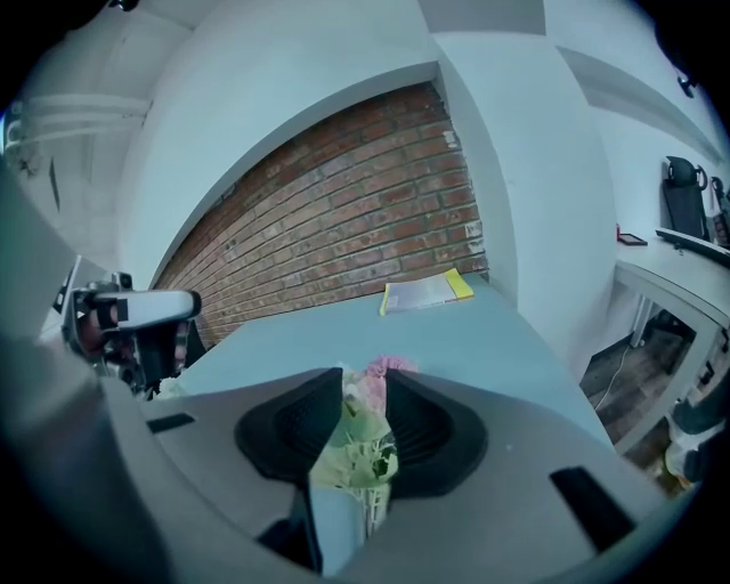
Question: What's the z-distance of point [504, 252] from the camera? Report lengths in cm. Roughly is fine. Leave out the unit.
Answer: 39

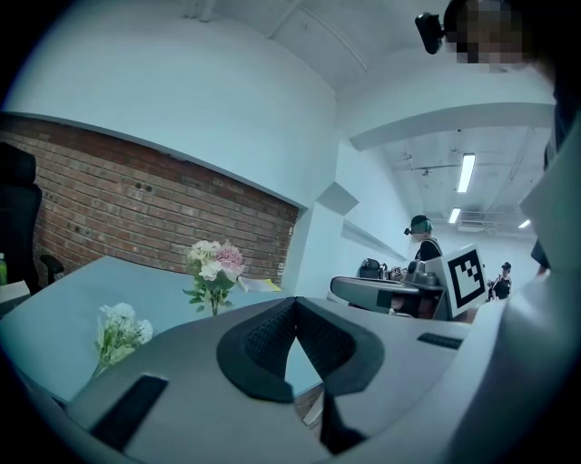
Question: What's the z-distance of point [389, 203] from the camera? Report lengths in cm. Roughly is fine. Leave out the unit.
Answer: 229

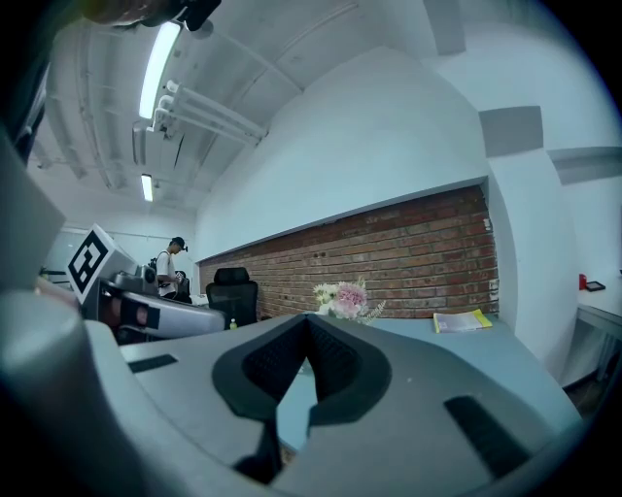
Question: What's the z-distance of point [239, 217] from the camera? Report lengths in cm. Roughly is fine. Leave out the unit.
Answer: 181

